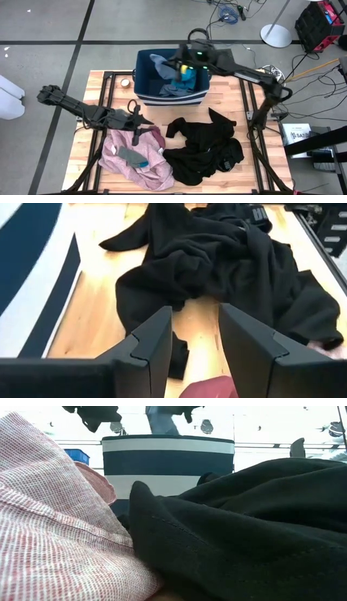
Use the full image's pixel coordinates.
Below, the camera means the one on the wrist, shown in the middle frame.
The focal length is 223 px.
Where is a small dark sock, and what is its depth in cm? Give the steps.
Position in the image: (178, 355)
Endpoints: (176, 378), (181, 340)
Apparent size = sqrt((181 - 176)^2 + (378 - 340)^2) = 38 px
True size ≈ 5.3 cm
Depth = focal length * true size / apparent size = 223 * 5.3 / 38 = 31.1 cm
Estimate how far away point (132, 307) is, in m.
0.301
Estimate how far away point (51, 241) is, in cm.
28.3
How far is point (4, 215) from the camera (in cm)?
17.6
